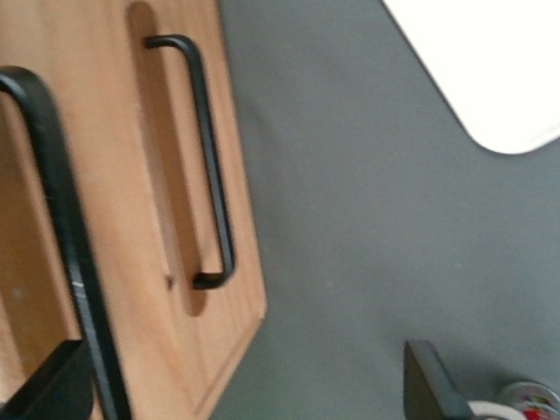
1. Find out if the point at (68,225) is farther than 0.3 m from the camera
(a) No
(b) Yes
(a) No
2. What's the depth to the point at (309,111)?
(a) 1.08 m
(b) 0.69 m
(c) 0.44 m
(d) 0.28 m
(c) 0.44 m
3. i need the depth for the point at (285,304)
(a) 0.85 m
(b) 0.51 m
(b) 0.51 m
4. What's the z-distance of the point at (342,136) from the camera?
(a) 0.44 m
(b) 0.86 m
(a) 0.44 m
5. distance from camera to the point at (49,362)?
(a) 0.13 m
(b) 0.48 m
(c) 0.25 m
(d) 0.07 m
(a) 0.13 m
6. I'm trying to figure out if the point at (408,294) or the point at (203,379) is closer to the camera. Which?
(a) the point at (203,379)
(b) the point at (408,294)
(a) the point at (203,379)
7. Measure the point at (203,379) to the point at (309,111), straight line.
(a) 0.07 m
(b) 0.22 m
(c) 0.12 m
(b) 0.22 m
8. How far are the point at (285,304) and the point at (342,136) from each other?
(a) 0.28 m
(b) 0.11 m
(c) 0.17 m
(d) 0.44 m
(c) 0.17 m
